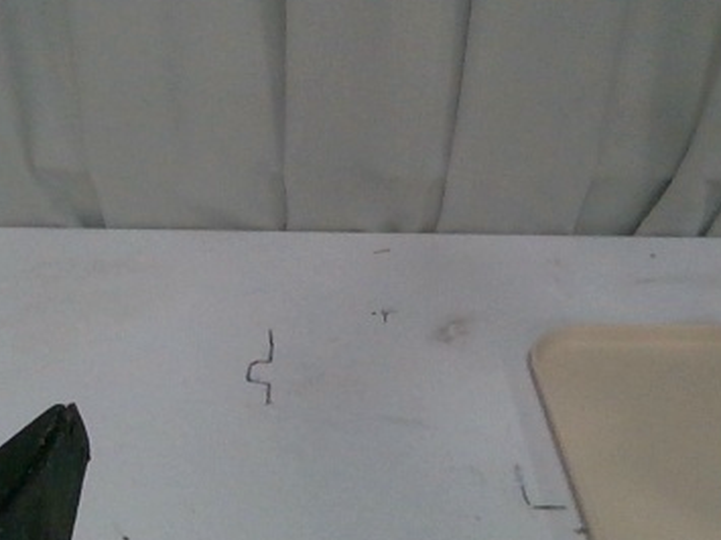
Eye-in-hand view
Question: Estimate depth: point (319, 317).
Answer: Approximately 0.559 m

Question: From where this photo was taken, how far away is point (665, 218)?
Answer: Approximately 0.657 m

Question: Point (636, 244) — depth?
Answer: Approximately 0.669 m

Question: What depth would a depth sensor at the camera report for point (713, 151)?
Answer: Approximately 0.609 m

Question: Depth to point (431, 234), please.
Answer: Approximately 0.663 m

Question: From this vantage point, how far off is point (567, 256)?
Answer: Approximately 0.647 m

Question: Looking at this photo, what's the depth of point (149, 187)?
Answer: Approximately 0.613 m

